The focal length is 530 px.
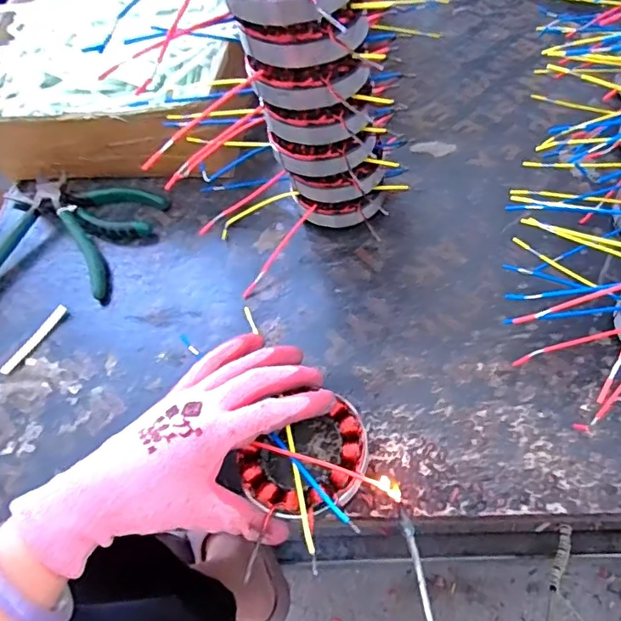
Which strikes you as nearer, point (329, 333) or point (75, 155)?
point (329, 333)

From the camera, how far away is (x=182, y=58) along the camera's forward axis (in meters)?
0.535

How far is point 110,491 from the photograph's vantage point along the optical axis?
0.320 m

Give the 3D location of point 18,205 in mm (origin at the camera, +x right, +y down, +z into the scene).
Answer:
(-265, -101, 559)

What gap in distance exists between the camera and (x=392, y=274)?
45.9cm

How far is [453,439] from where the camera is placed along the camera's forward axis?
1.227 ft

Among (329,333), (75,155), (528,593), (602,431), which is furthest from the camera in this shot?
(528,593)

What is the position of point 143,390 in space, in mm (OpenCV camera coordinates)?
(-124, 62, 451)

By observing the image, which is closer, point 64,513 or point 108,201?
point 64,513

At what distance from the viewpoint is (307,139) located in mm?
411

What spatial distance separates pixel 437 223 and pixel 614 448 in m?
0.244

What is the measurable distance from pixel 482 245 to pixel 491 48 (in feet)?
0.989

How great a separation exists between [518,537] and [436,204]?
48.0 cm

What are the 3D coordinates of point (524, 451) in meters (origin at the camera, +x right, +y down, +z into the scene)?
(0.155, 0.101, 0.358)

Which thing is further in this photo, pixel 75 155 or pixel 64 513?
pixel 75 155

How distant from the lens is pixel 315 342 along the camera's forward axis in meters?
0.441

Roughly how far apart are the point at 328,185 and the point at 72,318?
0.808ft

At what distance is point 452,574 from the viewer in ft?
2.673

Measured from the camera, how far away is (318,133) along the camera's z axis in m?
0.404

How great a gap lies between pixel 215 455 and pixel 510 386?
215 millimetres

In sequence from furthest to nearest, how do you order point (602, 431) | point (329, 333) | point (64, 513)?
point (329, 333)
point (602, 431)
point (64, 513)

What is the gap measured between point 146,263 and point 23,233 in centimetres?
12.1

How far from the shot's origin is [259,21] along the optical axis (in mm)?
331
